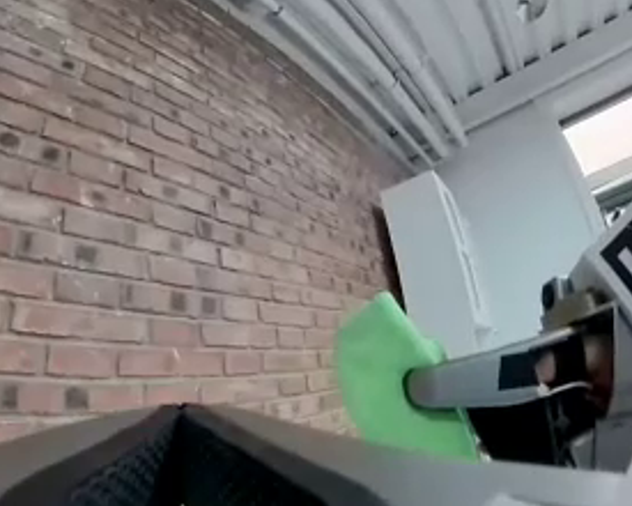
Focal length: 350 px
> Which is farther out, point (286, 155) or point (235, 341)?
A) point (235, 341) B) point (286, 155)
B) point (286, 155)
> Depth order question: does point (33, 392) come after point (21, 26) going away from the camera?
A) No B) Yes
A) No
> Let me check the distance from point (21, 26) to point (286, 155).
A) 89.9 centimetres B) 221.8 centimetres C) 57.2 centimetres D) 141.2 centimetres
A) 89.9 centimetres
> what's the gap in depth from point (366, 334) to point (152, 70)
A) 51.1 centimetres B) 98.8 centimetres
A) 51.1 centimetres
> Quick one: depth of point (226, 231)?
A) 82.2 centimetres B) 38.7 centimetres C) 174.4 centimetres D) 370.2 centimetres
A) 82.2 centimetres
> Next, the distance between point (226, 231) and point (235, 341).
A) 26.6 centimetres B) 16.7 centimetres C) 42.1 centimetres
A) 26.6 centimetres
